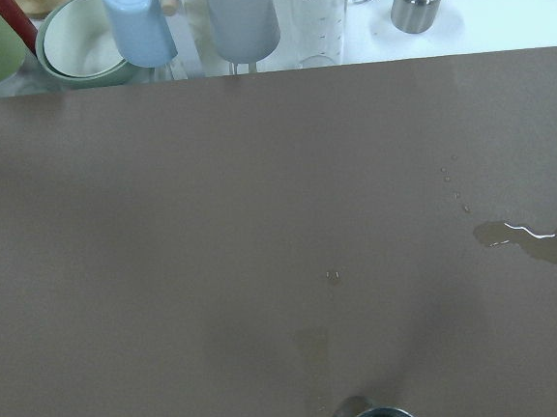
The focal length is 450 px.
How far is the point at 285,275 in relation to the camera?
14.66 inches

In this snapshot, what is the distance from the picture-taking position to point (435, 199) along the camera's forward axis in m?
0.39

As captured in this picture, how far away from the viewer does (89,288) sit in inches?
15.00

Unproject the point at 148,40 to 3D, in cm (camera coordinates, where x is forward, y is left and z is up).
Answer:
(45.3, 13.0, 16.8)

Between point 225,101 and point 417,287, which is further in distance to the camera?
point 225,101

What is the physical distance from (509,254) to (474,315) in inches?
2.38

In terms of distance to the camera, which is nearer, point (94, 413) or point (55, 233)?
point (94, 413)

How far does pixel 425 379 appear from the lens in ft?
1.10

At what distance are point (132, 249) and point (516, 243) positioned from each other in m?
0.32

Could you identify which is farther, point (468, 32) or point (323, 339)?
point (468, 32)

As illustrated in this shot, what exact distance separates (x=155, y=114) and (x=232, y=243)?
15.3 centimetres

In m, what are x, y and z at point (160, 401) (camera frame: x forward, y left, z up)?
(0.344, 0.091, -0.148)

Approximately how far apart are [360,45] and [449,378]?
0.41m

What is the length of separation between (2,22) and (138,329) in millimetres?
354

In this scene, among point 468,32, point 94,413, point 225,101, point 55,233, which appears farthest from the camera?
point 468,32

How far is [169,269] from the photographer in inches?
15.02

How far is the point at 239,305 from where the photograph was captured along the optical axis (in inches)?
14.42

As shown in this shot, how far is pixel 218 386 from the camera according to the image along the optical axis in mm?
345

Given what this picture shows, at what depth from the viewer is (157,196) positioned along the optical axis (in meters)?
0.41

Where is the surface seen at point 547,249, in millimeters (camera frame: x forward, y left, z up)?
(365, -221, -34)

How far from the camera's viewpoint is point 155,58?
0.48 meters

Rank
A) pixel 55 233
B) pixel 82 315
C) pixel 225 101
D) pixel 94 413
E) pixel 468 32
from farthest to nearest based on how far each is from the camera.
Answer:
pixel 468 32, pixel 225 101, pixel 55 233, pixel 82 315, pixel 94 413

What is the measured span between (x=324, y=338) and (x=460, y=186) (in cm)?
17.7
